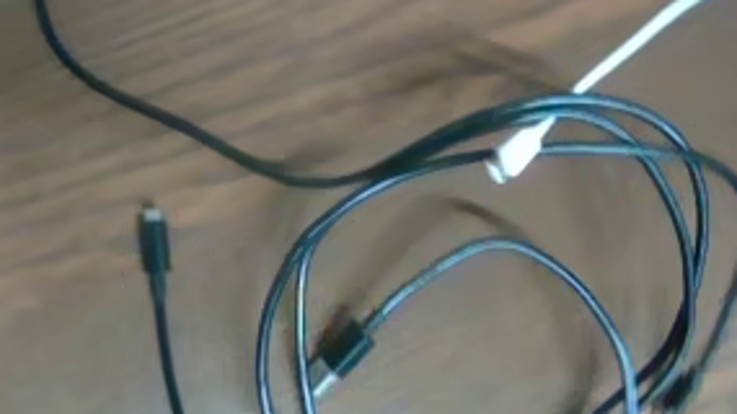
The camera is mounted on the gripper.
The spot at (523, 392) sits 37.4 centimetres from the camera.
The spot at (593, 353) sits 38.6 centimetres from the camera.
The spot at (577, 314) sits 38.8 centimetres from the camera.
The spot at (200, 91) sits 36.7 centimetres from the camera.
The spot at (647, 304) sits 39.7 centimetres from the camera.
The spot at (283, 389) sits 34.9 centimetres from the camera.
